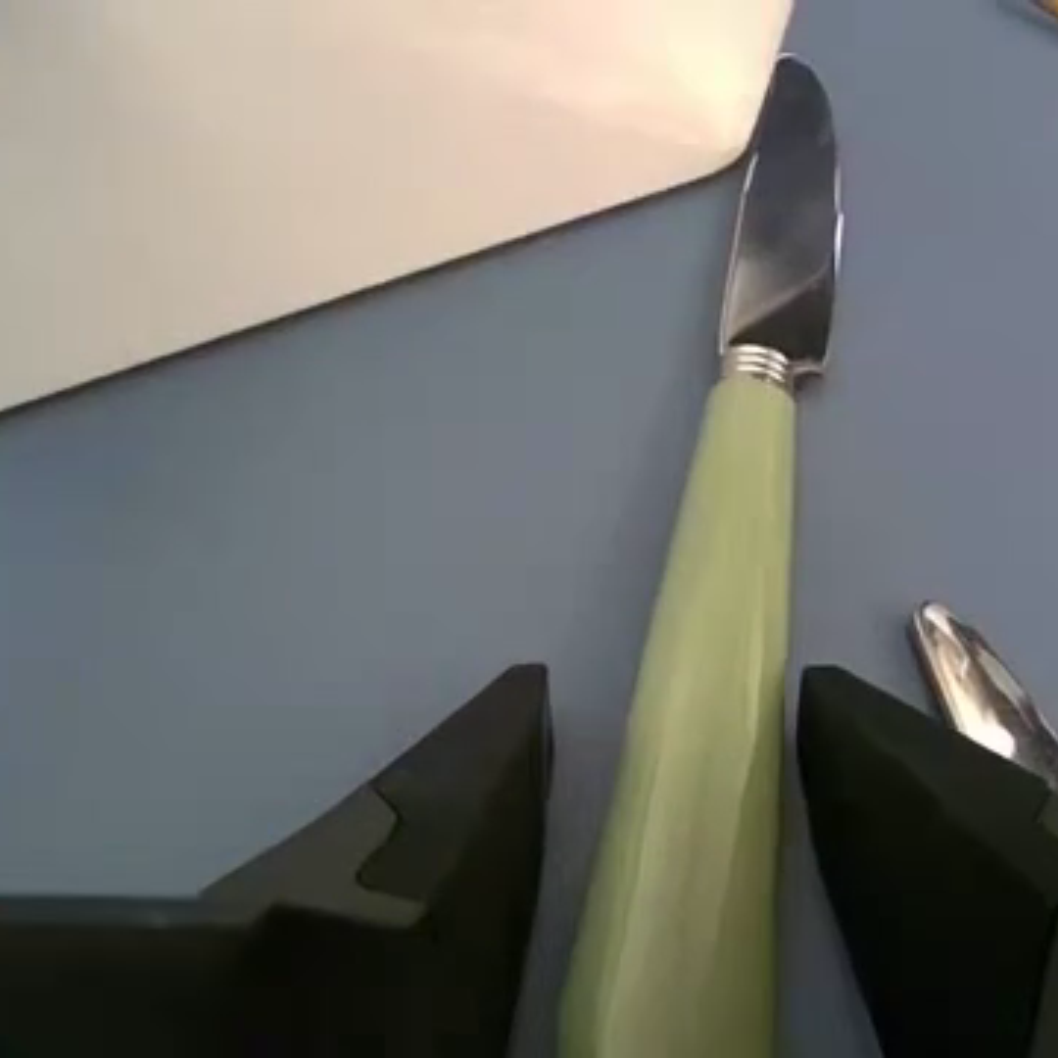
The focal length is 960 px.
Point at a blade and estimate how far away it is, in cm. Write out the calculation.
Position in the image: (786, 254)
Edge pixels: (741, 208), (843, 223)
Span in the image = sqrt((843 - 741)**2 + (223 - 208)**2) = 103 px
Actual span ~ 1.5 cm
Distance = focal length * actual span / span in the image = 960 * 1.5 / 103 = 14.0 cm
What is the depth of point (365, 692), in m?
0.100
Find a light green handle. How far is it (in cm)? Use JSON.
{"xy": [668, 997], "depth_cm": 7.8}
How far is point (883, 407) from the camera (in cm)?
12.6
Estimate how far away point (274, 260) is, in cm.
12.6
